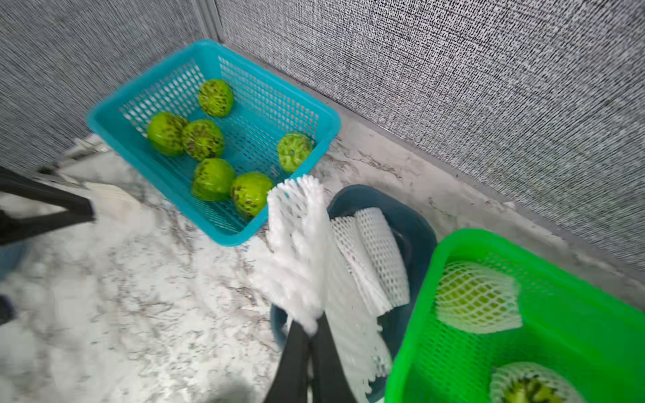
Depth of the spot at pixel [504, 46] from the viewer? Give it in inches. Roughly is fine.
about 12 inches
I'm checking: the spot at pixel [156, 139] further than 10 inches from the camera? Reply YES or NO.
YES
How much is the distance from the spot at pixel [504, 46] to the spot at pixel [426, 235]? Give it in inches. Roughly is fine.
about 10 inches
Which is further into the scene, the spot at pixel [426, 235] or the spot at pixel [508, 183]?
the spot at pixel [508, 183]
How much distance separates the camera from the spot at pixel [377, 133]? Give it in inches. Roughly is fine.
about 20 inches
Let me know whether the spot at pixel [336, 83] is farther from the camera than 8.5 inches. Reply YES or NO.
YES
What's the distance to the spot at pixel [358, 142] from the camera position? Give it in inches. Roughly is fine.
about 19 inches
